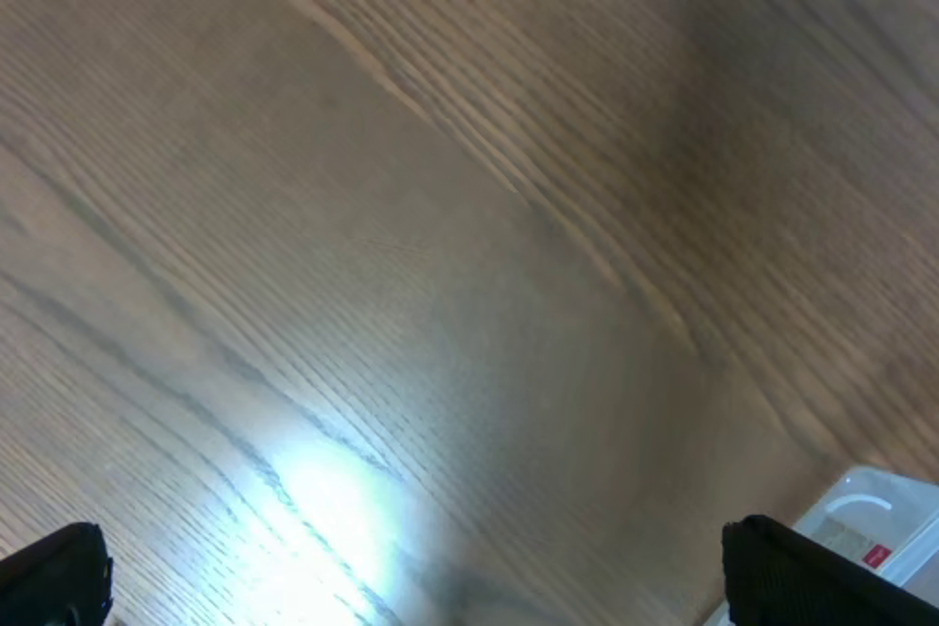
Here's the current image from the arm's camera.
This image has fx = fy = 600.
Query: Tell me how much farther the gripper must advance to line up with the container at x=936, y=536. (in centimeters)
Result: 13.7
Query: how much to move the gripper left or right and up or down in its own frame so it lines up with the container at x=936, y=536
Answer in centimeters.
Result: right by 23.3, then down by 13.4
